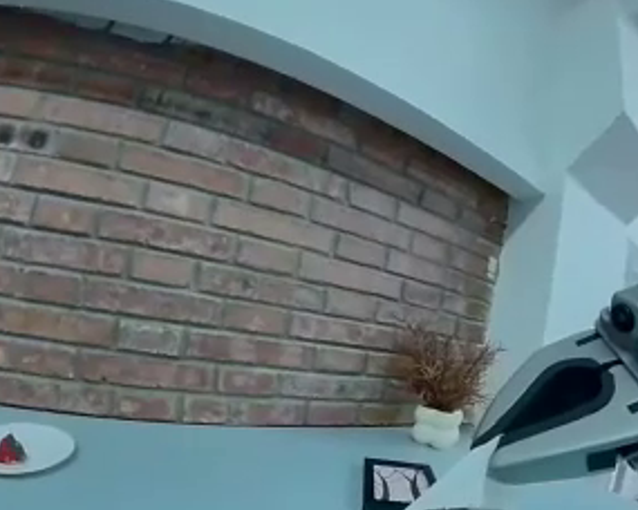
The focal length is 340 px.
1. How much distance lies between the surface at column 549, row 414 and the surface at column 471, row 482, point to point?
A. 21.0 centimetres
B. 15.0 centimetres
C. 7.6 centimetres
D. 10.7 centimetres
C.
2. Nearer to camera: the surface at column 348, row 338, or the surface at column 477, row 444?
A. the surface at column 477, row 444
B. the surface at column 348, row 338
A.
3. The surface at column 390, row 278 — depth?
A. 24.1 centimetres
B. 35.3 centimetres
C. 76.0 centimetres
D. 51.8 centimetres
C.
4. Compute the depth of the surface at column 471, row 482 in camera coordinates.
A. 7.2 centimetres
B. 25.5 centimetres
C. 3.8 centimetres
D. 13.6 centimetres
D.
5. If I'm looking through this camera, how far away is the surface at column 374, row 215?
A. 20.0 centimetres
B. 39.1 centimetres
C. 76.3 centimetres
C.
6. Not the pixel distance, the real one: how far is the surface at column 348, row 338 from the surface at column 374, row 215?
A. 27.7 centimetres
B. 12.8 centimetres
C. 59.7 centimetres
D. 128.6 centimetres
A.
